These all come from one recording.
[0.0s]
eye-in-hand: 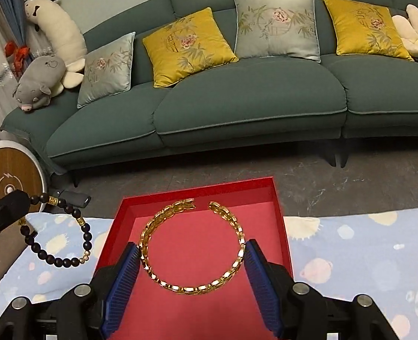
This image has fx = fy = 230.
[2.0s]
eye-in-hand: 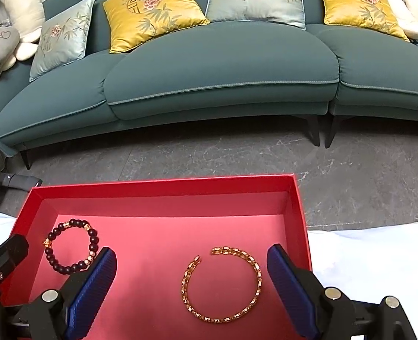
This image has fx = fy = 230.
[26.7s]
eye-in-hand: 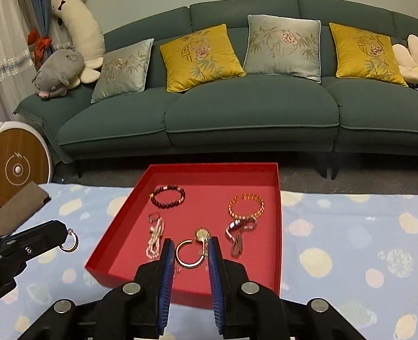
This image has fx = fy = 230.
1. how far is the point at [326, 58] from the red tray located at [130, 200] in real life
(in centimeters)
123.2 centimetres
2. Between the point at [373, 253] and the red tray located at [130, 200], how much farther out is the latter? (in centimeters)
By about 11.7 centimetres.
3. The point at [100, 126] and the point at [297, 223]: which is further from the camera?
The point at [100, 126], it's more distant.
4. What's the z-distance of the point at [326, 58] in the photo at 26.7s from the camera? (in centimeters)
I'd say 103.9 centimetres.
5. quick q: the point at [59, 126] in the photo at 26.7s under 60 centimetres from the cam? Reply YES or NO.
NO
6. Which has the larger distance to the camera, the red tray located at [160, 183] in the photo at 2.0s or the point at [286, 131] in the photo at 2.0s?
The point at [286, 131] in the photo at 2.0s is the farther one.
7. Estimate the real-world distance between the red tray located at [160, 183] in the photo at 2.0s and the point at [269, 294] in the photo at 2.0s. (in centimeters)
11.7 centimetres
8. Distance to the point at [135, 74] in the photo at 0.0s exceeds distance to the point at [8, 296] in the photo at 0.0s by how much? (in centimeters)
Estimated 92.1 centimetres.
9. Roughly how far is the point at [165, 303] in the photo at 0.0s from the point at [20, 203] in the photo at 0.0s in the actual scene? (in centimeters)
About 21.3 centimetres.
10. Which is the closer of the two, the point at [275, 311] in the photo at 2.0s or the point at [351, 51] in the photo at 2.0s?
The point at [275, 311] in the photo at 2.0s is in front.
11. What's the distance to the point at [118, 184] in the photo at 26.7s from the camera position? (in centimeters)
Approximately 120.8 centimetres.
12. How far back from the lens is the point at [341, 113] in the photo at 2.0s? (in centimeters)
Somewhere near 65.5 centimetres.
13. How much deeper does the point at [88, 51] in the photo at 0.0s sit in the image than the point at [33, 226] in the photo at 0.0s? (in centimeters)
It's 90.9 centimetres farther away.
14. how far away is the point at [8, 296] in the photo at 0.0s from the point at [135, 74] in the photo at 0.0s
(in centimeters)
Around 122.6 centimetres.
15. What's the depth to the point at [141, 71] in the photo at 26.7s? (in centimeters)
That's 121.9 centimetres.
